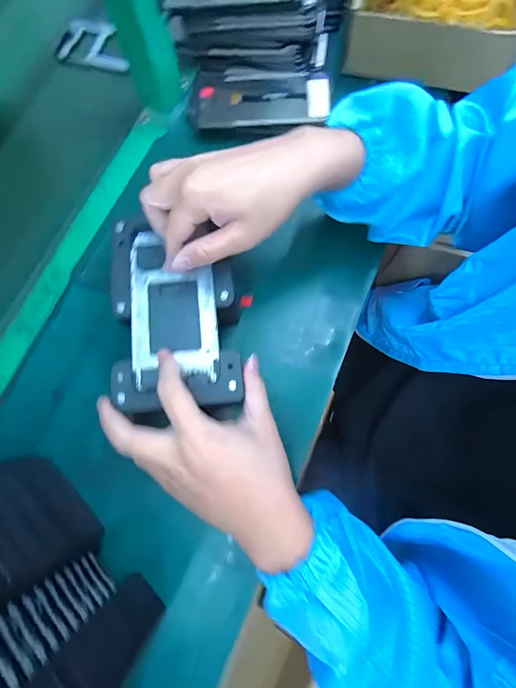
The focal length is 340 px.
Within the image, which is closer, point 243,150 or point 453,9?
point 243,150

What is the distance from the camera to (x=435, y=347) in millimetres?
306

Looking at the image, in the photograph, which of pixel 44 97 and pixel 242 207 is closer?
pixel 242 207

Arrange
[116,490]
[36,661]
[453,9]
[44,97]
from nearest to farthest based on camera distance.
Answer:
[36,661], [116,490], [453,9], [44,97]

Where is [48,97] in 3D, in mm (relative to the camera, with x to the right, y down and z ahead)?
(-308, -362, 504)

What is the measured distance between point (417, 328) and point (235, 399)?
0.181 meters

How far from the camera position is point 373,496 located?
388 millimetres

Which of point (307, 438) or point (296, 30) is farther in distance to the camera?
point (296, 30)

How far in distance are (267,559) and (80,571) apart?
159mm

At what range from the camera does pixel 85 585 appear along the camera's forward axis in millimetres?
275

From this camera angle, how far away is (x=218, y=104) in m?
0.418

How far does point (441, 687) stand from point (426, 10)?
2.045 ft

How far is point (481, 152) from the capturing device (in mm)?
300

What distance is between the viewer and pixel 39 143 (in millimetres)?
521

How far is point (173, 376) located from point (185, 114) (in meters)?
0.341

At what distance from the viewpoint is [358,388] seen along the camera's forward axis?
0.512 meters

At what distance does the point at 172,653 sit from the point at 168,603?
0.119 ft

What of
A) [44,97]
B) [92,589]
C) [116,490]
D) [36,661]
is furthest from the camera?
[44,97]

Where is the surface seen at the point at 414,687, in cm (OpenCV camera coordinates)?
(10.5, 23.2, 23.2)

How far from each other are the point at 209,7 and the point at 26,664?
610 mm

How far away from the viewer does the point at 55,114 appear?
0.514m

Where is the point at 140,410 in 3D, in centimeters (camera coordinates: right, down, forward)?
(-9.8, 5.5, 28.6)

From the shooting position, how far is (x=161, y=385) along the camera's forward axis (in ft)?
0.859
